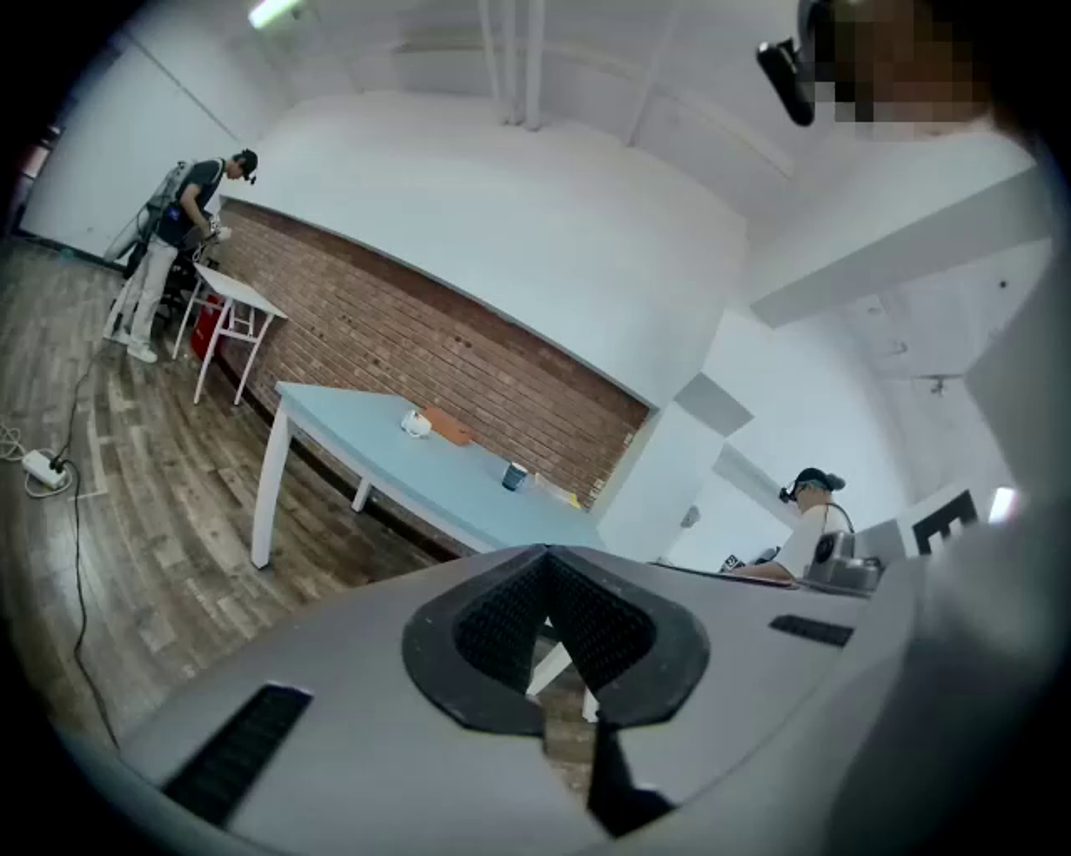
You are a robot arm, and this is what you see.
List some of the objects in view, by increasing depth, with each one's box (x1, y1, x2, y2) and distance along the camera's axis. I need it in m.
white folding table: [251, 383, 606, 696]; 0.692 m
white cup: [400, 410, 432, 438]; 0.857 m
dark blue cup: [502, 463, 527, 492]; 0.917 m

